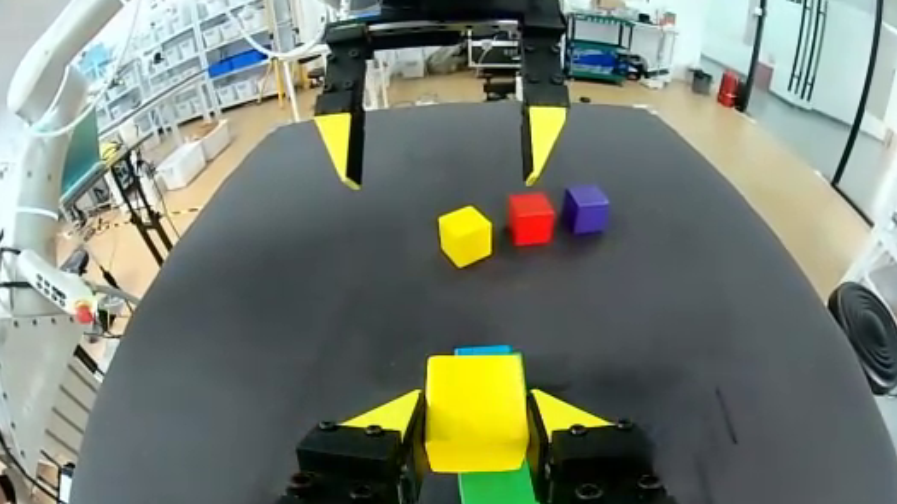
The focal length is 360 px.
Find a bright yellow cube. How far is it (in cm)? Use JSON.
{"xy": [475, 397], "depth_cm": 10.4}
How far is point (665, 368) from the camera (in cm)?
20.6
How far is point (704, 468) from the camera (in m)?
0.153
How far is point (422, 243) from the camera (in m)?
0.295
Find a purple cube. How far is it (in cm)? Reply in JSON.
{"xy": [586, 204], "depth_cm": 28.9}
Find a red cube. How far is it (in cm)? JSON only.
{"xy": [530, 209], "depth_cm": 28.2}
